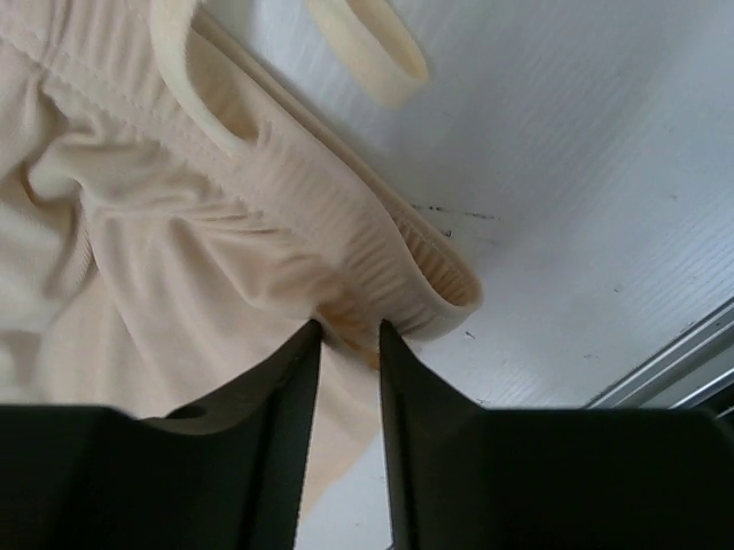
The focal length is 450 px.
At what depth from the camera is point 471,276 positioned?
0.526ft

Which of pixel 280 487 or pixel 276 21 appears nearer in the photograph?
pixel 280 487

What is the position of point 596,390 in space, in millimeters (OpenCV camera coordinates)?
(113, 53, 219)

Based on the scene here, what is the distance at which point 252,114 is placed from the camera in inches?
4.84

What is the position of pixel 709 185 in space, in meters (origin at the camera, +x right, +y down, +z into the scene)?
(0.114, -0.032, 0.148)

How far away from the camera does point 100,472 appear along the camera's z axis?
0.114 ft

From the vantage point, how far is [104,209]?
0.137m

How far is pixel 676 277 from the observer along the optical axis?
17.4 cm

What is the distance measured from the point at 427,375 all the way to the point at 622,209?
0.341 feet

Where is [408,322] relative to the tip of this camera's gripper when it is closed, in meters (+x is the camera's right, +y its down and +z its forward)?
(0.020, -0.003, 0.003)

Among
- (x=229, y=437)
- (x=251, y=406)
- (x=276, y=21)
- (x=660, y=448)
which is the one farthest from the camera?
(x=276, y=21)

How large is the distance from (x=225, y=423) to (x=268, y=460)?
0.012 metres

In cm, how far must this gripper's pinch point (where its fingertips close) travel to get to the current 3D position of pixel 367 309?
1.0

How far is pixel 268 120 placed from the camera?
0.405ft

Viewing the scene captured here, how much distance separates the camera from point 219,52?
0.114 meters

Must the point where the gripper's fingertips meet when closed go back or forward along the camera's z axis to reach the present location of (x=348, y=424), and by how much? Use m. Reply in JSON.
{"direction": "forward", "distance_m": 0.068}

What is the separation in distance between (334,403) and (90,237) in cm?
12.0

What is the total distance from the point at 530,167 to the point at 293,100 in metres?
0.077

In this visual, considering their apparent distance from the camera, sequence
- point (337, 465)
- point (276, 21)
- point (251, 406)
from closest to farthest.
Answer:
point (251, 406) < point (276, 21) < point (337, 465)

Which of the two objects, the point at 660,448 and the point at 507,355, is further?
the point at 507,355

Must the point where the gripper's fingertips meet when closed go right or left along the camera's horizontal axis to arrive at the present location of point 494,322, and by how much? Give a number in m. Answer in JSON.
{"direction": "right", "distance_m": 0.060}

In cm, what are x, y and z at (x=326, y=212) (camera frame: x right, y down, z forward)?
(-1.3, -2.1, 13.8)

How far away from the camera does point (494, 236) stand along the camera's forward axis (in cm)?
16.0

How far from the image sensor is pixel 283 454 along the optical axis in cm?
8.8

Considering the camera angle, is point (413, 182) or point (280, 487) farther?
point (413, 182)

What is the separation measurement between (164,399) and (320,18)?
16.8 centimetres

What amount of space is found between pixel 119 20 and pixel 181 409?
0.309 feet
